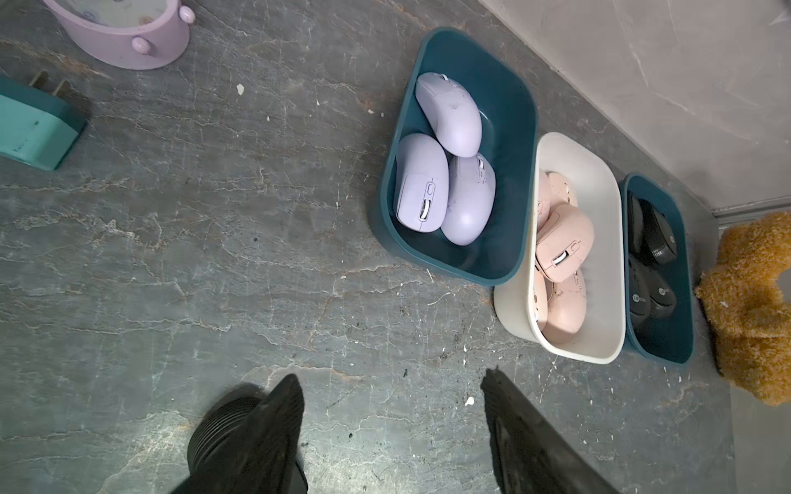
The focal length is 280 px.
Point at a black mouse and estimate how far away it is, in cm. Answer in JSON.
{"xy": [660, 249], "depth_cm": 40.5}
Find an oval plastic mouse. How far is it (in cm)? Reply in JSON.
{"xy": [449, 107], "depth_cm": 30.5}
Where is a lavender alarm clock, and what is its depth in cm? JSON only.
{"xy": [133, 33], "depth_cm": 20.7}
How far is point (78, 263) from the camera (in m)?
0.199
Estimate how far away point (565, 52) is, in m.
0.492
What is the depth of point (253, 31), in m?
0.280
